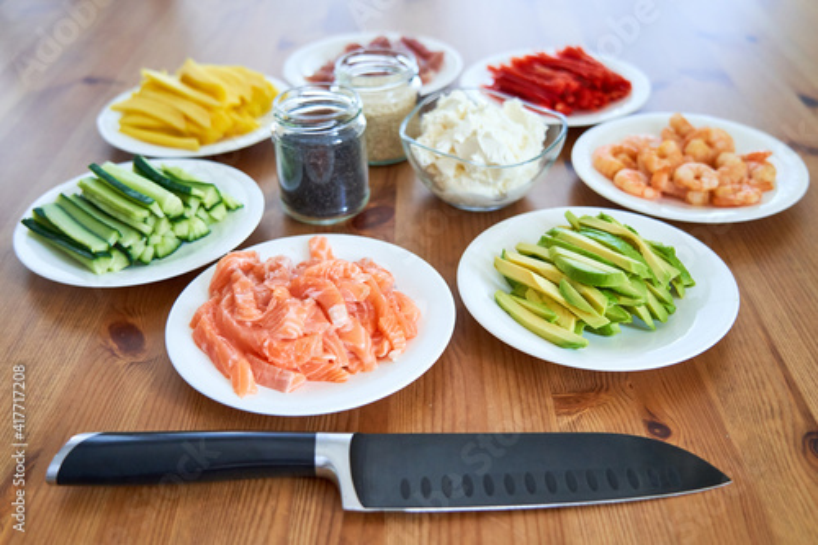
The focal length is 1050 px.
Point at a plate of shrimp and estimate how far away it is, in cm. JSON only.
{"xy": [691, 167], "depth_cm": 72.6}
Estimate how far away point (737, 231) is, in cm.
71.1
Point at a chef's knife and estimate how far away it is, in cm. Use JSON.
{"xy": [400, 467], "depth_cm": 51.6}
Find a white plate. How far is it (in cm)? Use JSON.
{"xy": [319, 391], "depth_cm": 55.6}
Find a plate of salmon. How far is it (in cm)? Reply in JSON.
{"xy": [310, 326], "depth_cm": 56.8}
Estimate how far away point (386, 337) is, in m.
0.578
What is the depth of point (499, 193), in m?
0.705
